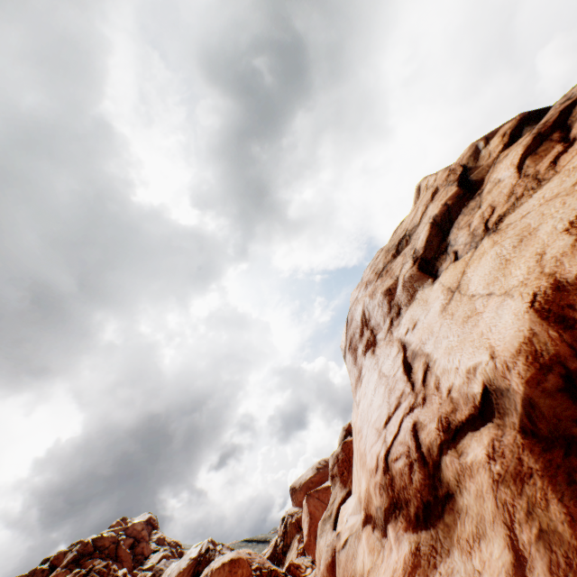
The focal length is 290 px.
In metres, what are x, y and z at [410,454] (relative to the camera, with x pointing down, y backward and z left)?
(3.50, -6.06, -2.57)

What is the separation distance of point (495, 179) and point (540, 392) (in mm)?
6279

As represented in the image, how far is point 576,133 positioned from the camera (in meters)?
5.83

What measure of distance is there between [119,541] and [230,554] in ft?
210

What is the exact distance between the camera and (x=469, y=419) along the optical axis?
203 inches

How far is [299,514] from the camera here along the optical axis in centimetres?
6638

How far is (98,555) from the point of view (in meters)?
66.0

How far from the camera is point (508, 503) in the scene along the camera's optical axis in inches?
155

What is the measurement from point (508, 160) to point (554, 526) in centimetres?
786

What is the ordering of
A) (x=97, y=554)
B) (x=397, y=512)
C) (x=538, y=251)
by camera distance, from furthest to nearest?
(x=97, y=554), (x=397, y=512), (x=538, y=251)

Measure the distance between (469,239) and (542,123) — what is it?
310 cm

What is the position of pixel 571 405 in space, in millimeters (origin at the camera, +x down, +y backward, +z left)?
(1541, -3809, -3731)

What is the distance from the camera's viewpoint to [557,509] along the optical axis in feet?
11.2

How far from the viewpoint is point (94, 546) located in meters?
69.0

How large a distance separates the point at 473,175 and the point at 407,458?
8.71 meters

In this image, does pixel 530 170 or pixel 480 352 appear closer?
pixel 480 352

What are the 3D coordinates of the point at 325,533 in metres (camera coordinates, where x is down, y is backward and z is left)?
(12.43, -14.65, -1.85)

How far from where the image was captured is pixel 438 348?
6.69 meters

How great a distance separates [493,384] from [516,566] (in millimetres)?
2265

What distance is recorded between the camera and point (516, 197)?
657 cm

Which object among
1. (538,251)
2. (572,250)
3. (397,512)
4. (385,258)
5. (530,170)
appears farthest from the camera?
(385,258)

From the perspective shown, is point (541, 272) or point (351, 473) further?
point (351, 473)

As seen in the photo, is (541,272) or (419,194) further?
(419,194)
